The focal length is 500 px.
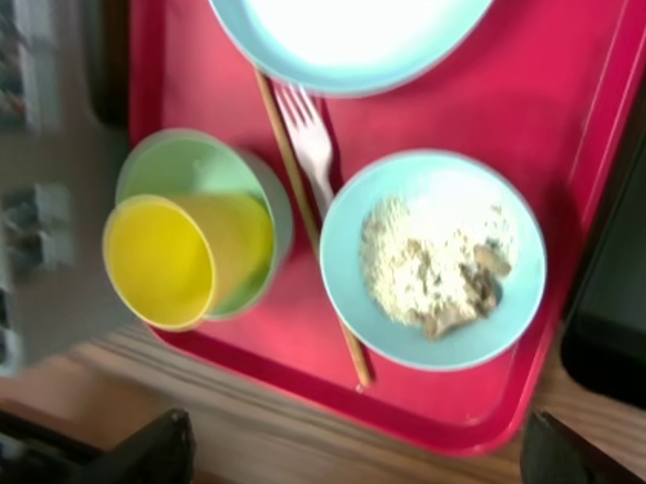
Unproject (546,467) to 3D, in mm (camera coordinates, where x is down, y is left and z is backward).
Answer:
(37, -37, -79)

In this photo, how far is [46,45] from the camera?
1.026 feet

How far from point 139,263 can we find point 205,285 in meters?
0.040

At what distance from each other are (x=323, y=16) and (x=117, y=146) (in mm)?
180

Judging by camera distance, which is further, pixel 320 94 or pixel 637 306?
pixel 320 94

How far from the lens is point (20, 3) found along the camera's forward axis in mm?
299

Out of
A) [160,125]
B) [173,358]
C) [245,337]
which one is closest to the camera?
[160,125]

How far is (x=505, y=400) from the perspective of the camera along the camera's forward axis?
1.000 feet

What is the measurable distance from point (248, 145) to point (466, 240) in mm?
156

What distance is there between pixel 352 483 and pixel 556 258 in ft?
0.773

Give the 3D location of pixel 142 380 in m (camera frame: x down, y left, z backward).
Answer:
(0.121, 0.157, -0.443)

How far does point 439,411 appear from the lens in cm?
32.9

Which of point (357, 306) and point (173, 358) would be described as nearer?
point (357, 306)

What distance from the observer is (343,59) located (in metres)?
0.290

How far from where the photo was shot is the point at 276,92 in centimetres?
31.5

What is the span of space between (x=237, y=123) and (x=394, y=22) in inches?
4.77

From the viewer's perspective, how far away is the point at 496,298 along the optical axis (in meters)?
0.275

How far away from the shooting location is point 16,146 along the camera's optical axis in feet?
1.017

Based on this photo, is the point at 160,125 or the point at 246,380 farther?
the point at 246,380

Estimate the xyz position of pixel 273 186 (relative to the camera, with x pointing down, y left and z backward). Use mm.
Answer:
(-34, 30, -307)

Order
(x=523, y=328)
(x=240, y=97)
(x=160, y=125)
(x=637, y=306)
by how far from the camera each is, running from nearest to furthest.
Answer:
(x=523, y=328), (x=637, y=306), (x=240, y=97), (x=160, y=125)

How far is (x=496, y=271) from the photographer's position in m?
0.275

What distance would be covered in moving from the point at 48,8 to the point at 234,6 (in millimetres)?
111
